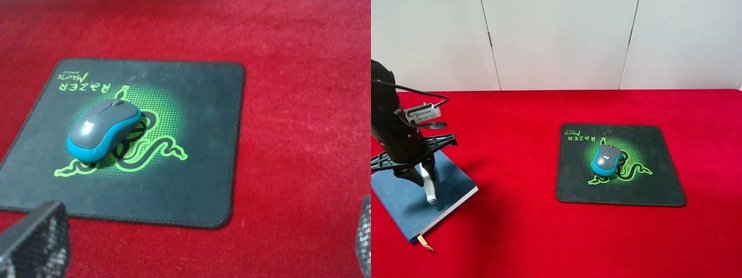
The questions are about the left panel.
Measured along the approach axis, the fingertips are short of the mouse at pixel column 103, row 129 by 28.0 centimetres.
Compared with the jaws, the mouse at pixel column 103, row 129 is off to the left.
